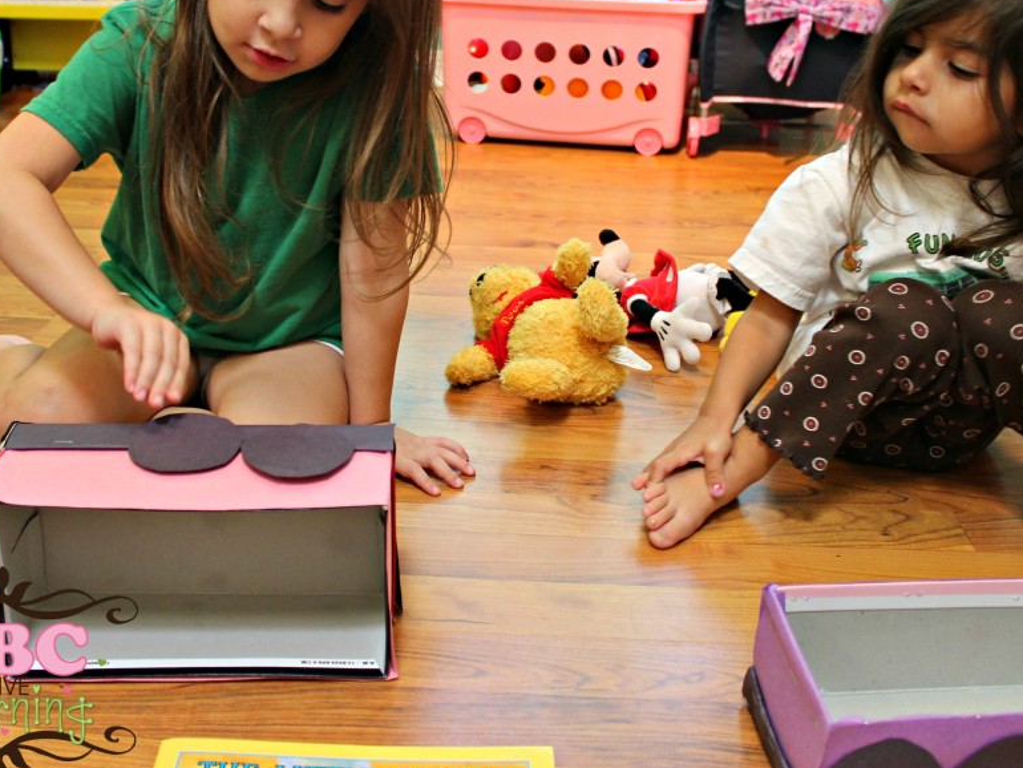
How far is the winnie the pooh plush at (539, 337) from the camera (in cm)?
122.8
